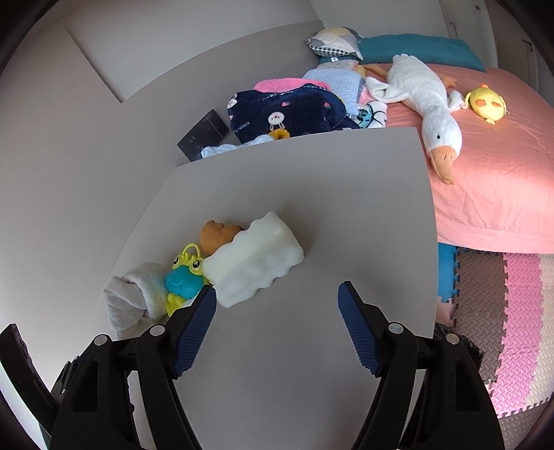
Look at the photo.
how far away is the navy blanket at (283,114) from the camera in this shot
A: 0.096 m
B: 0.204 m
C: 0.432 m
D: 0.914 m
C: 0.432 m
How far away from the viewer does the dark wall panel at (202,135) sit?
A: 0.252 m
B: 0.505 m
B: 0.505 m
Between the foam block at (252,259) and the point at (338,187), which is further from where the shot was taken?
A: the foam block at (252,259)
B: the point at (338,187)
B: the point at (338,187)
The point at (453,291) and the point at (257,98): which of them is farther from the lens?
A: the point at (257,98)
B: the point at (453,291)
B: the point at (453,291)
Looking at this photo, what's the depth of the point at (401,249)?
A: 0.221 m
B: 0.141 m
B: 0.141 m
Farther one, the point at (166,136) or the white goose plush at (425,100)?
A: the point at (166,136)
B: the white goose plush at (425,100)
B: the white goose plush at (425,100)
What's the distance to the point at (252,181) from the camera position?
A: 0.182 m
B: 0.085 m
C: 0.124 m
D: 0.268 m
D: 0.268 m
camera to the point at (385,74) distance pls
A: 0.430 m
B: 0.866 m
B: 0.866 m
